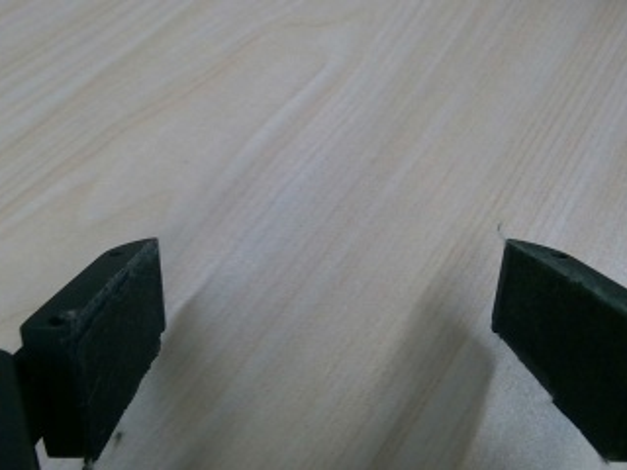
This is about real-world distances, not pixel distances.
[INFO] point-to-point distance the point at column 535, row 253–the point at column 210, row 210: 83 millimeters.
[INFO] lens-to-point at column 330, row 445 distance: 97 millimeters.
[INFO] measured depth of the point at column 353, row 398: 102 millimeters.
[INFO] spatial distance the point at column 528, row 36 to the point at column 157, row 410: 173 millimeters.
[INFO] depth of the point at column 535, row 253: 84 millimeters.
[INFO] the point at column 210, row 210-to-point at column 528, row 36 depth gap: 37 millimeters.
